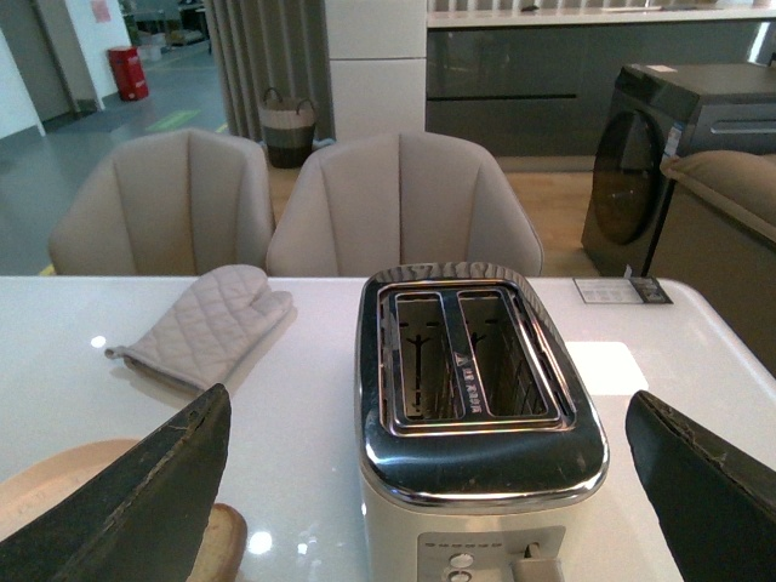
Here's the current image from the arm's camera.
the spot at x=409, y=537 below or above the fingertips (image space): below
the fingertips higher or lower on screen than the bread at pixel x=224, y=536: higher
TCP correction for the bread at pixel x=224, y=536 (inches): left 5.3; down 10.9
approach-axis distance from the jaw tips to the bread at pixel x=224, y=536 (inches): 6.0
